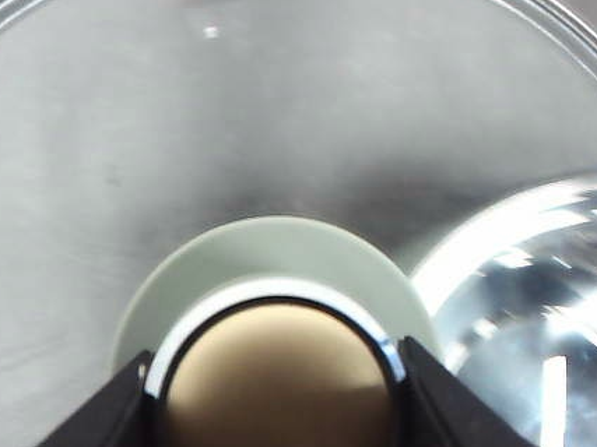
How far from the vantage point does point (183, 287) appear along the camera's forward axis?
0.410 feet

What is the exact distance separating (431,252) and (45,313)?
24.6 centimetres

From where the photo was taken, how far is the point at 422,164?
0.423m

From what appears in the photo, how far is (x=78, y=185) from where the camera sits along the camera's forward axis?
0.408 metres

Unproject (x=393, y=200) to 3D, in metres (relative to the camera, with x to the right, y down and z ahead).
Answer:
(0.062, -0.015, 0.417)

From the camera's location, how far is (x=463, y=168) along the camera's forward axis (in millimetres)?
425

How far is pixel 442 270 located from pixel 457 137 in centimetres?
17.5

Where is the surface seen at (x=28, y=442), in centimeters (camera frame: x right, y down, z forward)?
(-15.9, 12.9, 37.7)

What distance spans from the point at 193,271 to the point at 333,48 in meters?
0.340

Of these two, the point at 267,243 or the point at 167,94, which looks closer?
the point at 267,243

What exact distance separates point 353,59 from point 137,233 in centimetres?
18.7

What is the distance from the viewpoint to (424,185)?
0.421m

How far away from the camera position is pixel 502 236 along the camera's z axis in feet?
0.901

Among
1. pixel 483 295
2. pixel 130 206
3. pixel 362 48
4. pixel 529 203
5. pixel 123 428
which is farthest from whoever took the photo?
pixel 362 48

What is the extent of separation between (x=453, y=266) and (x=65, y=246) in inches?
9.74

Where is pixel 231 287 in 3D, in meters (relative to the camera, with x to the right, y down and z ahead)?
(-0.012, 0.011, 0.109)

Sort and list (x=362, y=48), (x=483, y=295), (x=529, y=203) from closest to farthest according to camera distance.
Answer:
1. (x=529, y=203)
2. (x=483, y=295)
3. (x=362, y=48)

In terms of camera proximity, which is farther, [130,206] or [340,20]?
[340,20]

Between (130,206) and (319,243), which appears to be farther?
(130,206)

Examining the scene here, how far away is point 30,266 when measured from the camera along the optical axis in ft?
1.302

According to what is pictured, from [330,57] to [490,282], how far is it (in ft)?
0.698

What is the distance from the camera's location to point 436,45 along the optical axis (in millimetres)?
440

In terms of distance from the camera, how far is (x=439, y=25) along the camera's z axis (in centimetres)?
44.3
